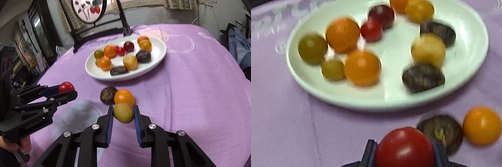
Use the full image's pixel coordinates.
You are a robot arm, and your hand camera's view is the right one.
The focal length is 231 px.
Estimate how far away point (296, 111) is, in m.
0.23
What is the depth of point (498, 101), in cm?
23.5
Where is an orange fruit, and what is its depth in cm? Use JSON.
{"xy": [482, 125], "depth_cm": 18.4}
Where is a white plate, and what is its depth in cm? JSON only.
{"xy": [464, 15], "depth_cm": 31.6}
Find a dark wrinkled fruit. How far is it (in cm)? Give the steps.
Pixel: (440, 132)
Edges: (430, 117), (460, 145)
Size in the image = sqrt((460 - 430)**2 + (145 - 117)**2) = 41 px
True size ~ 3.6 cm
Depth = focal length * true size / size in the image = 231 * 3.6 / 41 = 20.3 cm
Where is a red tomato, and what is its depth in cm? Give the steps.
Pixel: (404, 157)
Edges: (375, 156), (434, 156)
Size in the image = 434 - 375 = 59 px
True size ~ 2.8 cm
Depth = focal length * true size / size in the image = 231 * 2.8 / 59 = 11.0 cm
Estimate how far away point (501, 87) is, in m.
0.25
